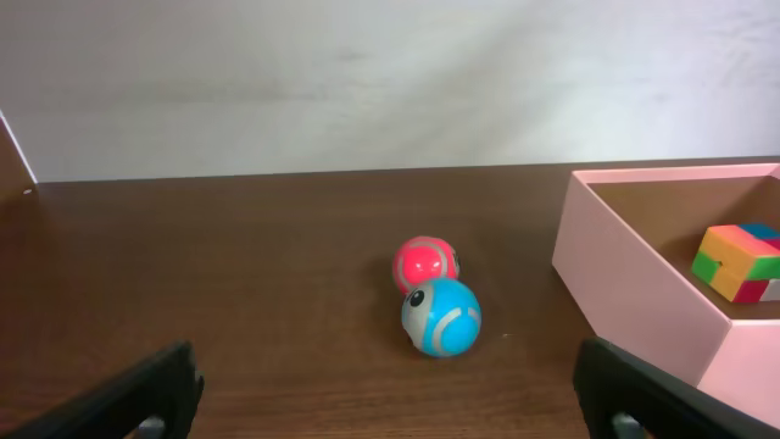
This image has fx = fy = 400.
Operator: Is the blue ball at (440, 311) left or right of the gripper, and by how much?
Robot: 0.035 metres to the right
Operator: teleop check: sideways distance from claw to the multicoloured cube?
Robot: 0.295 metres to the right
Operator: What is the remaining forward travel for the fingers to reach the red ball at (427, 261)?
Robot: around 0.209 metres
Operator: Do you need to move left to be aligned with the red ball at (427, 261)? Write 1 for yes and 0 for no.
Robot: 0
Operator: How much further along its pointing direction must the tool tip go to reach the level of the blue ball at (440, 311)?
Robot: around 0.149 metres
Operator: What is the remaining forward travel for the fingers to reach the multicoloured cube?
Robot: around 0.215 metres
